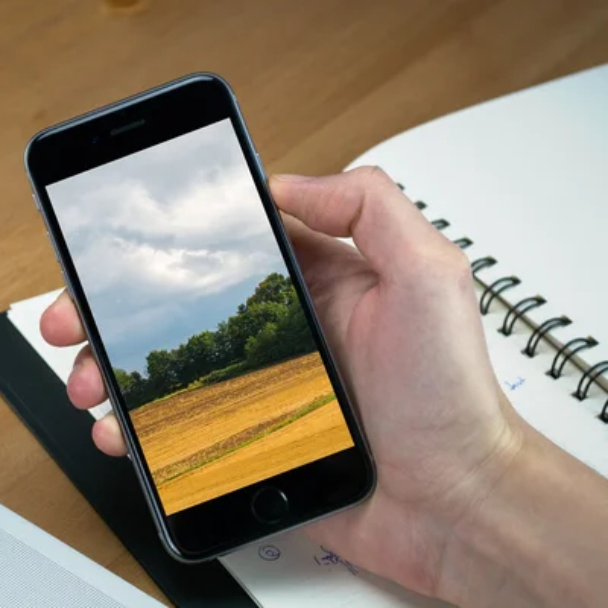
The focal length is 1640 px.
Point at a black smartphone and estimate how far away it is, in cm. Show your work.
Pixel: (199, 319)
Opposite edges: (117, 105), (277, 529)
Span in the image = √((277 − 117)² + (529 − 105)²) = 453 px
Physical span ≈ 13.6 cm
Distance from the camera = focal length × physical span ÷ span in the image = 1640 × 13.6 ÷ 453 = 49.2 cm
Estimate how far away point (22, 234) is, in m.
0.595
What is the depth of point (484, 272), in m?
0.553
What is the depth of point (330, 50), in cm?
65.9
